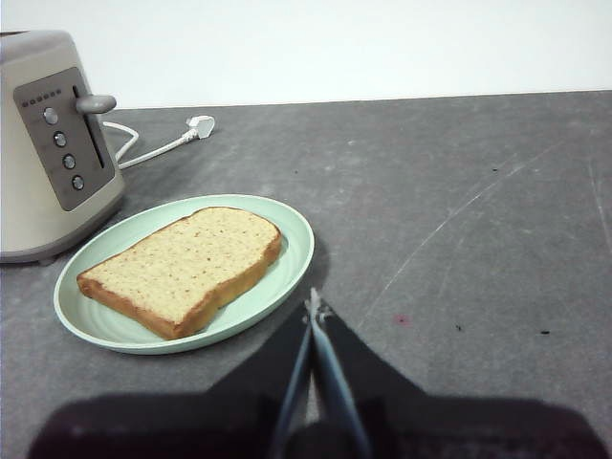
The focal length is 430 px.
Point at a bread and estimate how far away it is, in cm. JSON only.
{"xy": [170, 281], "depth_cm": 32.5}
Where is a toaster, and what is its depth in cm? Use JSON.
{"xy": [62, 181], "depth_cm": 38.2}
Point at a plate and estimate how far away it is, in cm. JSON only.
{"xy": [94, 322], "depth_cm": 31.4}
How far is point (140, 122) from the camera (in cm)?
76.3
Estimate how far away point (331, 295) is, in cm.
32.8
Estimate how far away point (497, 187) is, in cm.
44.7
